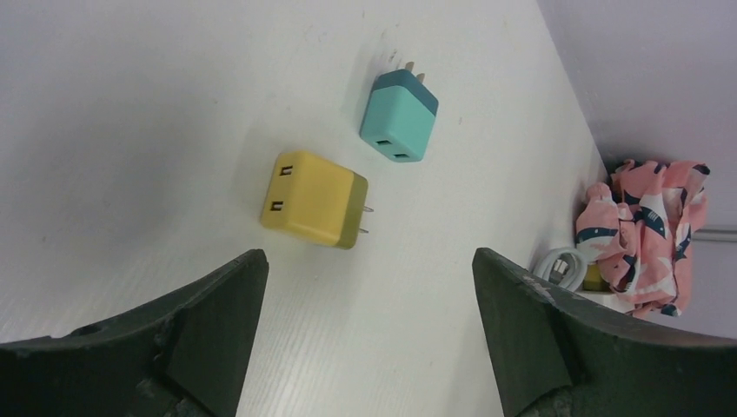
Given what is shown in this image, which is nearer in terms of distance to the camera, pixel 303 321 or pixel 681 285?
pixel 303 321

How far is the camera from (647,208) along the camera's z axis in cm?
52.7

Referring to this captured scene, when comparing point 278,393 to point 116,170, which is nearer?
point 116,170

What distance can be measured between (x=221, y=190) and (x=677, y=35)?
545 mm

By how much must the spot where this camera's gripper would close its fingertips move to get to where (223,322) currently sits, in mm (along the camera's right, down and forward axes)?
(-41, 14, -43)

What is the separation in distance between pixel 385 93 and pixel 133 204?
14.8 cm

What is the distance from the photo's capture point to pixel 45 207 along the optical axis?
129 millimetres

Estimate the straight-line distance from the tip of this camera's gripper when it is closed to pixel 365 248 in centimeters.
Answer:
9.1

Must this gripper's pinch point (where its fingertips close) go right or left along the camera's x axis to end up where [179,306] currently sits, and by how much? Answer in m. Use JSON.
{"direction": "left", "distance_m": 0.044}

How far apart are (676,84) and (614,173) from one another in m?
0.235

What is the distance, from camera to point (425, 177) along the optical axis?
284 millimetres

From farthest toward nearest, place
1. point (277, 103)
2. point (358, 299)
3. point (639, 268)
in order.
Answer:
point (639, 268) > point (358, 299) > point (277, 103)

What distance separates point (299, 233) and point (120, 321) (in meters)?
0.099

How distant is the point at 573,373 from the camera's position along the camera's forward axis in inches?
2.99

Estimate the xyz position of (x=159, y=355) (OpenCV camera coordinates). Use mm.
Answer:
(-43, 29, 75)

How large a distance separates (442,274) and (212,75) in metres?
0.217

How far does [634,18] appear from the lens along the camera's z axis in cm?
44.2

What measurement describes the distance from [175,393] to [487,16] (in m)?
0.383

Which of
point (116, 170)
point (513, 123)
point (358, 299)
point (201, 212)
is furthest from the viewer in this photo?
point (513, 123)

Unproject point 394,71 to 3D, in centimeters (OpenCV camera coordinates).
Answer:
(1.2, -8.6, 23.4)

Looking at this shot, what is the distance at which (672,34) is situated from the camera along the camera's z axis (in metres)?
0.443

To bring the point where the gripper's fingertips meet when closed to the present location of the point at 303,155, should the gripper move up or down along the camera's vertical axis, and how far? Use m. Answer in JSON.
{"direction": "up", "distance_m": 0.045}

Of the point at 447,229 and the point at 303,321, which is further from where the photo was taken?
the point at 447,229

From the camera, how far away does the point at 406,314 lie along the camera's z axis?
0.270 metres

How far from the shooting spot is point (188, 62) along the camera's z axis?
0.531ft

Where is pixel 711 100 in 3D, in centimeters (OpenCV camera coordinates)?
(45.7, -14.9, 50.4)

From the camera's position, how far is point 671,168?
0.536 m
